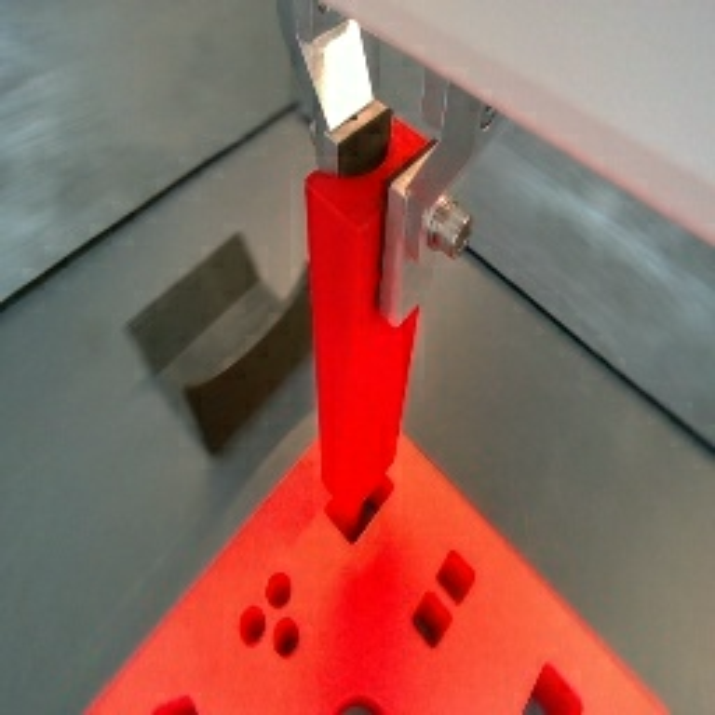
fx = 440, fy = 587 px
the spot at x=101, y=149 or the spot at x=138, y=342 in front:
the spot at x=138, y=342
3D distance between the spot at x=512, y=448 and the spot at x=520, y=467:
0.5 inches
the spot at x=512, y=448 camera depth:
13.9 inches
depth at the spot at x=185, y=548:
12.3 inches
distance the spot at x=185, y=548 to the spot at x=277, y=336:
5.3 inches
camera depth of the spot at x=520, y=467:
13.6 inches
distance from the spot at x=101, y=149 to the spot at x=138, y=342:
7.3 inches
